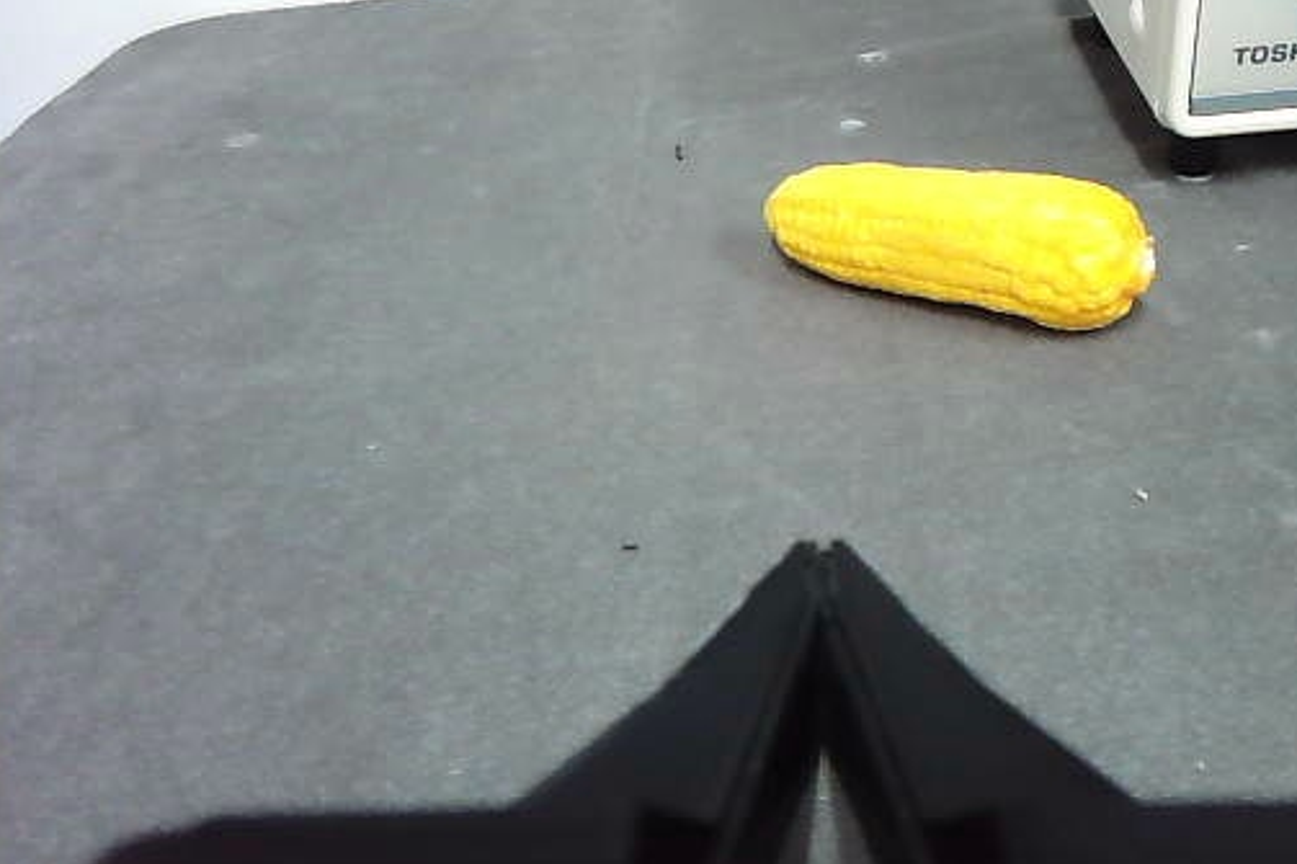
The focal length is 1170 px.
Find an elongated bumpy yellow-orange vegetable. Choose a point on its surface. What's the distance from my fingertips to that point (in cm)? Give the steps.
Where the fingertips would meet: at (828, 626), depth ≈ 12.3 cm
Elongated bumpy yellow-orange vegetable: at (1053, 251), depth ≈ 34.3 cm
Ahead = object depth - fingertip depth = 34.3 - 12.3 = 22.0 cm
Right of the fingertips ≈ 6.8 cm
Down from the fingertips ≈ -5.7 cm
Straight-line distance = sqrt(ahead^2 + right^2 + down^2) = sqrt(22.0^2 + 6.8^2 + (-5.7)^2) = 23.7 cm
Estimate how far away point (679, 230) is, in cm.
44.1
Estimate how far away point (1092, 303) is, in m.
0.344
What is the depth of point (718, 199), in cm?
45.9
